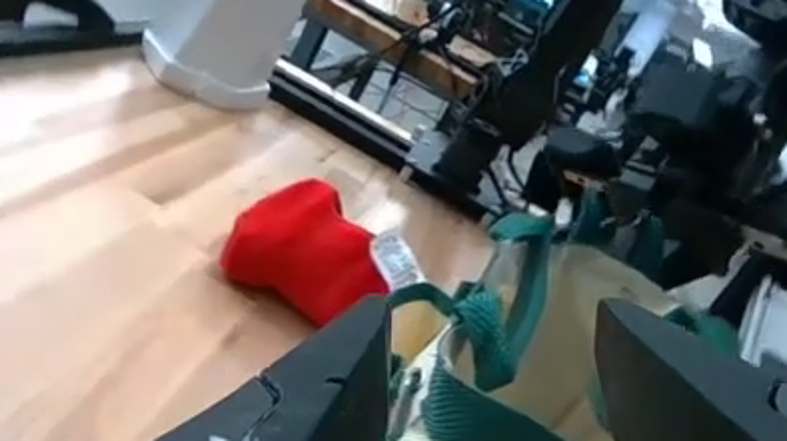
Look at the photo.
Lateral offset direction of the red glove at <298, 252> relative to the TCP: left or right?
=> Left.
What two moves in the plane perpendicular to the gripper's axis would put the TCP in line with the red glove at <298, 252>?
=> Left 9.4 centimetres, down 9.8 centimetres.
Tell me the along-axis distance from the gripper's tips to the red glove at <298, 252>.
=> Roughly 27.0 centimetres.
